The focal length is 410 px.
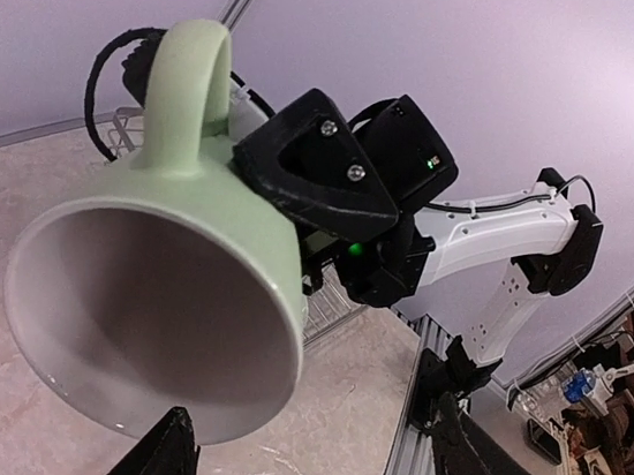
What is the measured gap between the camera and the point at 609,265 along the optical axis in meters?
0.69

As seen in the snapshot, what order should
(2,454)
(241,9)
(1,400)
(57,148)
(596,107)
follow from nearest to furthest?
(2,454) → (1,400) → (57,148) → (596,107) → (241,9)

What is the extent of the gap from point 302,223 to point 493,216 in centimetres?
26.3

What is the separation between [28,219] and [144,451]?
0.47 m

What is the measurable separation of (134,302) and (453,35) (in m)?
0.72

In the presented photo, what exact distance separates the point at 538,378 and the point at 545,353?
0.06 m

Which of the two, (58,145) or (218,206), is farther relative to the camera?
(58,145)

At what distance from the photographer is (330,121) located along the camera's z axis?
159 mm

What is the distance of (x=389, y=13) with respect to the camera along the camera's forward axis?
67.0 cm

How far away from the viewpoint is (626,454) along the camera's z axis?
2.46 m

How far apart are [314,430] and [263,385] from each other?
43.4cm

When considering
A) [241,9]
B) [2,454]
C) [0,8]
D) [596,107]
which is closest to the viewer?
[2,454]

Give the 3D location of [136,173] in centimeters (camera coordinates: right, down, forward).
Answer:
(-3.9, -1.4, 8.2)

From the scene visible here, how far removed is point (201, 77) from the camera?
8.0 cm

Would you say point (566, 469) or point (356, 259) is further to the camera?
point (566, 469)

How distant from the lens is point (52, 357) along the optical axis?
9.2cm

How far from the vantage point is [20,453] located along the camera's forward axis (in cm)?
25.3

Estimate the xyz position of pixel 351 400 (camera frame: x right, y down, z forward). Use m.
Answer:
(0.050, 0.236, 0.559)

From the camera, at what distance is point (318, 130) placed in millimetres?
158

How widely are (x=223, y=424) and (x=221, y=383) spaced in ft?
0.04

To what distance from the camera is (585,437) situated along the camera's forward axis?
2431mm

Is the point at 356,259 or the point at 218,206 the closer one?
the point at 218,206

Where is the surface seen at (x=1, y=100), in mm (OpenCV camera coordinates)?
(-446, -190, 432)
